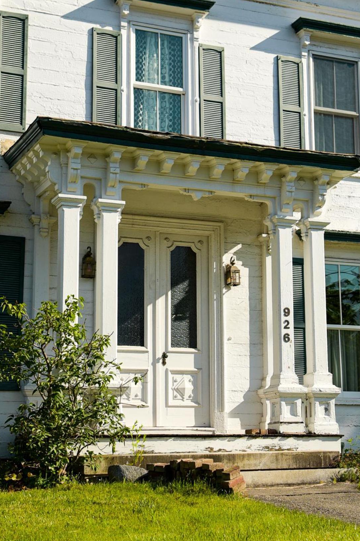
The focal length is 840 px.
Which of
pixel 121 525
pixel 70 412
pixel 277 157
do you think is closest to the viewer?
pixel 121 525

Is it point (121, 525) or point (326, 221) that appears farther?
point (326, 221)

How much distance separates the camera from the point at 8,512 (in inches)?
280

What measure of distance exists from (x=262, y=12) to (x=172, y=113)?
233 cm

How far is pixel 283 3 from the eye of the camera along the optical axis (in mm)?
13187

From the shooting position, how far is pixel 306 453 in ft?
33.2

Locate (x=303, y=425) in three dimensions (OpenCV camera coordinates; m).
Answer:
(1.55, 1.95, 10.56)

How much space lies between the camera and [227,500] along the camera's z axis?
25.5 feet

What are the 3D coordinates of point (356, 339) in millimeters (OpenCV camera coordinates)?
(2680, 1051, 12769)

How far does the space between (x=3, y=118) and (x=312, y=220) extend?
4.34 metres

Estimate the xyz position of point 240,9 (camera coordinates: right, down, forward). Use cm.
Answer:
(94, -401, 1292)

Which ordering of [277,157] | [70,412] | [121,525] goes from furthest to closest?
1. [277,157]
2. [70,412]
3. [121,525]

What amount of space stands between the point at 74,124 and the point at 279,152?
2.67m

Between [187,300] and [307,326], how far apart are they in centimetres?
175

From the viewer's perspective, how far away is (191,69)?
12.4m

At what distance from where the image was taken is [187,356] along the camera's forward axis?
38.3 feet

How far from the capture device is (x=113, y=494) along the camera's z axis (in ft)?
26.0

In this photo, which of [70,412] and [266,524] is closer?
[266,524]

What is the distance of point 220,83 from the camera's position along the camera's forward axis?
41.1 feet

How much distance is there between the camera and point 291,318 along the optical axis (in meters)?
10.8

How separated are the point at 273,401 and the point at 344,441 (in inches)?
78.1

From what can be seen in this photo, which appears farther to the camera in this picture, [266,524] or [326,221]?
[326,221]

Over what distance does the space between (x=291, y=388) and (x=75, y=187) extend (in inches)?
144
